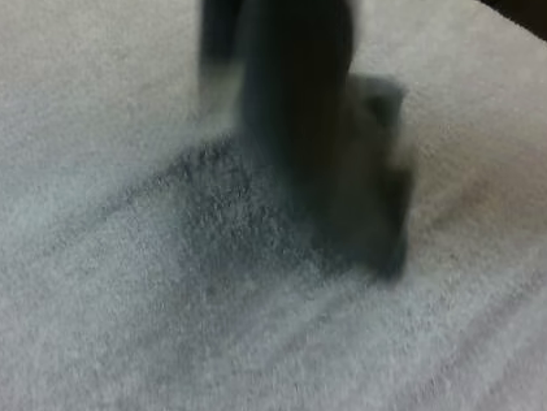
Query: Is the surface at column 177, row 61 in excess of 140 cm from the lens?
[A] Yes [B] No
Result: [B]
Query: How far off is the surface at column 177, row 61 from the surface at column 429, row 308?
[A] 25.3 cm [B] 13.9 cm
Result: [A]
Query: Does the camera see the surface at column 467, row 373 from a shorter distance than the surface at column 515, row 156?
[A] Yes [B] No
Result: [A]
